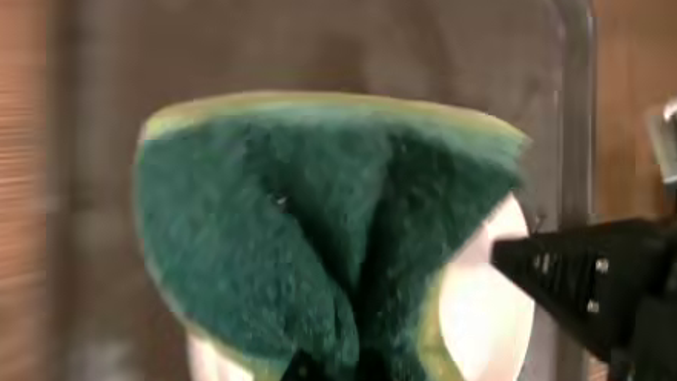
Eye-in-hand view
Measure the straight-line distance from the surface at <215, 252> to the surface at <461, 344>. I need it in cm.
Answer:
roughly 20.9cm
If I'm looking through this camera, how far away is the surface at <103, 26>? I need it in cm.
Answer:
roughly 20.2cm
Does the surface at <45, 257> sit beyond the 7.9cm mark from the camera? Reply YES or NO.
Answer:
YES
